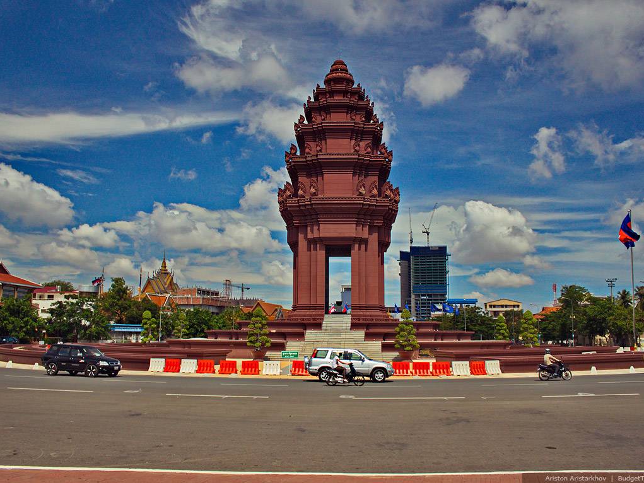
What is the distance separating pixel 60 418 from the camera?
1433 cm

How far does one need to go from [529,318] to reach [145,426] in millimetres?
47116

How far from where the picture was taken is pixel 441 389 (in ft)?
77.1

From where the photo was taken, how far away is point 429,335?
147 feet

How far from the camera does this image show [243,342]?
43998 millimetres

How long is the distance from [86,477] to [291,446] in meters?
4.11

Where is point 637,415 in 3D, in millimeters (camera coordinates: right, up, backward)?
(8976, -4942, -15287)

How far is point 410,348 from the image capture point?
128 ft

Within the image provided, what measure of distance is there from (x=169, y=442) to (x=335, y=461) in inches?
149

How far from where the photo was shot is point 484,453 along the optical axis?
1058 centimetres

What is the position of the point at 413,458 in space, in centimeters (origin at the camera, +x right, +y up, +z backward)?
(174, -413, -1024)

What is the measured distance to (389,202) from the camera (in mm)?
49253

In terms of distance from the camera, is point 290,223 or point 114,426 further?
point 290,223

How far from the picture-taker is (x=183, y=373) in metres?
33.0

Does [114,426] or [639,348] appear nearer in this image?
[114,426]

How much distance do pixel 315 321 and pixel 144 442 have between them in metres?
34.0

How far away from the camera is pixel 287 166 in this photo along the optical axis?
2072 inches

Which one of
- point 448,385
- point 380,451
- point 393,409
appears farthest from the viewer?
point 448,385

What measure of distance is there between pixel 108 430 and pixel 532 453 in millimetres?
9502

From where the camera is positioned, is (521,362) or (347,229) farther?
(347,229)

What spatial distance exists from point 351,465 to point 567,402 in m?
11.6

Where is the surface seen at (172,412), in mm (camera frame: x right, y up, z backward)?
(-4397, -5016, -15796)

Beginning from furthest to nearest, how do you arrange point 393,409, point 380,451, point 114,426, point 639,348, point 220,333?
point 639,348
point 220,333
point 393,409
point 114,426
point 380,451
